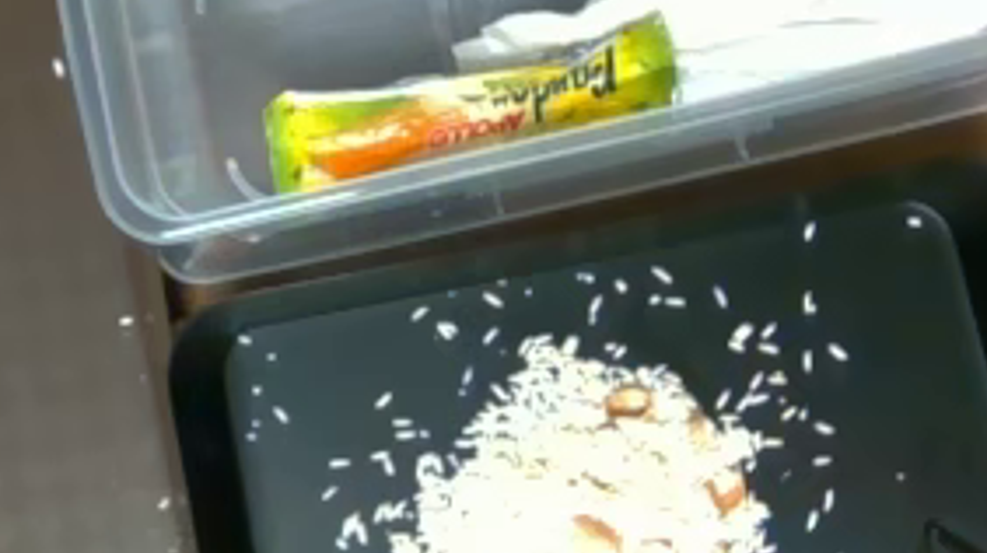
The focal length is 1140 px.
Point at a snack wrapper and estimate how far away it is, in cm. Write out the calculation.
Location: (341, 134)
Opposite edges: (270, 146), (674, 61)
Size in pixels = √((674 - 270)² + (146 - 61)²) = 413 px
True size ≈ 13.2 cm
Depth = focal length · true size / size in pixels = 1140 · 13.2 / 413 = 36.4 cm
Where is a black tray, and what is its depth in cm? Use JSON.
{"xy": [953, 400], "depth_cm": 36.1}
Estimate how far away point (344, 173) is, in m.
0.38
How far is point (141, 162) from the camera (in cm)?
32.5
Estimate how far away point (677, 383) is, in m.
0.37
